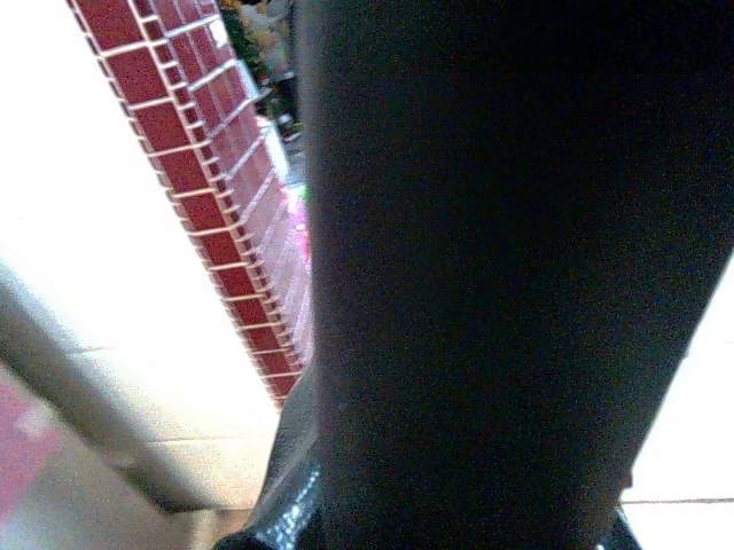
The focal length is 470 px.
how far apart the surface at (x=148, y=338) and the surface at (x=150, y=191)
Use centimetres. Leave out the unit.
Answer:
24.8
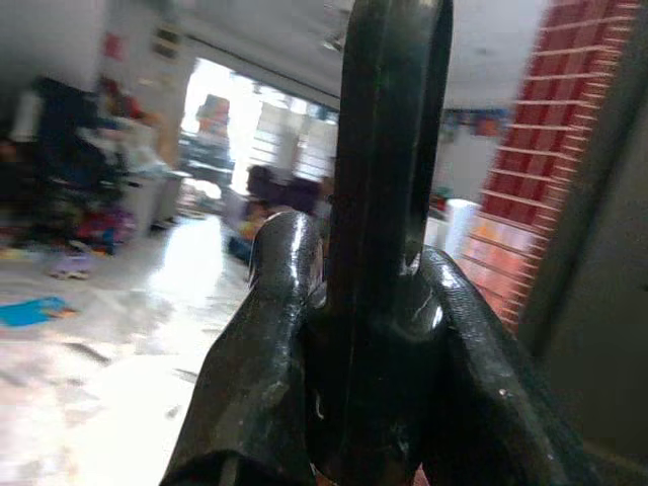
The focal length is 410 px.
how far apart the surface at (x=550, y=245) and the surface at (x=541, y=241)
Use centimetres. Leave out the unit.
Answer:
1.9
